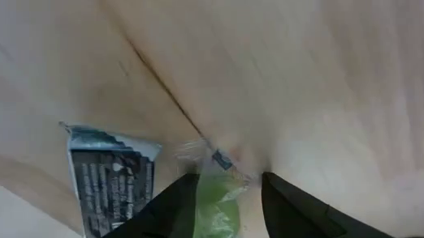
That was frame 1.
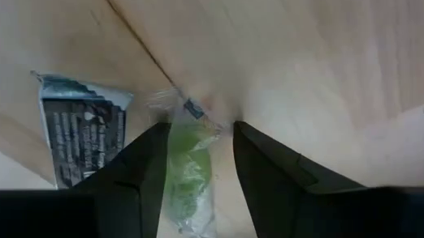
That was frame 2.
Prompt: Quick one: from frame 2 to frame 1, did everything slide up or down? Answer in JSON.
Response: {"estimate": "down"}

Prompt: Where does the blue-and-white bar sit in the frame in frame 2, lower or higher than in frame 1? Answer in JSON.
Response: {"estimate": "higher"}

